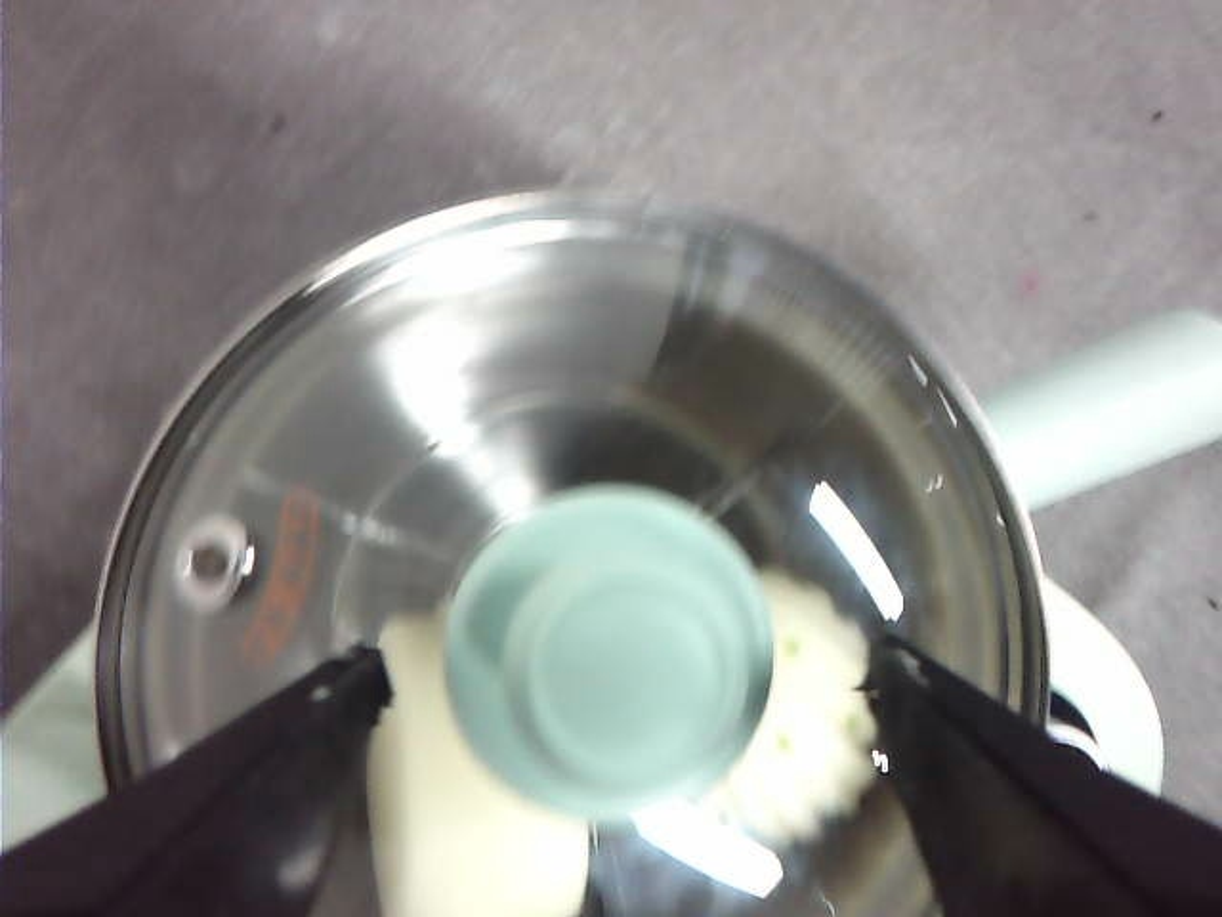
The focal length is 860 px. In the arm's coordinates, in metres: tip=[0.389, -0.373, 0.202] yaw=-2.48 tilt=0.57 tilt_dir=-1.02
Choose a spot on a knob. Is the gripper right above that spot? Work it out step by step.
Knob: pixel (611, 652)
Spot straight below the gripper: (632, 667)
Gap right in the image ≈ -0.004 m
Gap up in the image ≈ 0.003 m
Image right, in the arm's axes = (cos(yaw), sin(yaw)) = (cos(-2.48), sin(-2.48)) = (-0.789, -0.614)
Image up, in the arm's axes = (-sin(yaw), cos(yaw)) = (0.614, -0.789)
Move = gap right × image right + gap up × image up = -0.004 × (-0.789, -0.614) + 0.003 × (0.614, -0.789) = (0.005, 0.000) m
New position = tip + move = (0.389, -0.373) + (0.005, 0.000) = (0.394, -0.373) m
Length of the move = √(0.005² + 0.000²) = 0.005 m
Lined up (within 0.02 m)? 0.005 < 0.02, so yes
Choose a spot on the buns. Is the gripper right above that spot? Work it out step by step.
Buns: pixel (812, 709)
Spot straight below the gripper: (632, 667)
Gap right in the image ≈ 0.039 m
Gap up in the image ≈ -0.010 m
Image right, in the arm's axes = (cos(yaw), sin(yaw)) = (cos(-2.48), sin(-2.48)) = (-0.789, -0.614)
Image up, in the arm's axes = (-sin(yaw), cos(yaw)) = (0.614, -0.789)
Move = gap right × image right + gap up × image up = 0.039 × (-0.789, -0.614) + (-0.010) × (0.614, -0.789) = (-0.037, -0.016) m
New position = tip + move = (0.389, -0.373) + (-0.037, -0.016) = (0.352, -0.389) m
Length of the move = √((-0.037)² + (-0.016)²) = 0.040 m
Lined up (within 0.02 m)? 0.040 ≥ 0.02, so no
